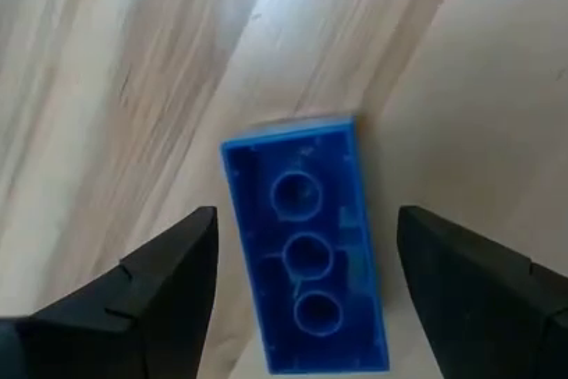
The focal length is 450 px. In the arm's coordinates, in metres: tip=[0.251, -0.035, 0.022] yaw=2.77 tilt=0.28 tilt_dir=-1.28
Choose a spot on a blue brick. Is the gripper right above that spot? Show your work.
Blue brick: at (306, 250)
Where the gripper would land: (311, 217)
Error right in the picture ≈ -0.002 m
Error up in the picture ≈ -0.009 m
Picture right, in the arm's axes = (cos(yaw), sin(yaw)) = (cos(2.77), sin(2.77)) = (-0.932, 0.363)
Picture up, in the arm's axes = (-sin(yaw), cos(yaw)) = (-0.363, -0.932)
Move = error right * picture right + error up * picture up = -0.002 * (-0.932, 0.363) + (-0.009) * (-0.363, -0.932) = (0.005, 0.008) m
Goal = tip + move = (0.251, -0.035) + (0.005, 0.008) = (0.256, -0.027) m
Distance to move = sqrt(0.005^2 + 0.008^2) = 0.009 m
Lined up (within 0.02 m)? 0.009 < 0.02, so yes
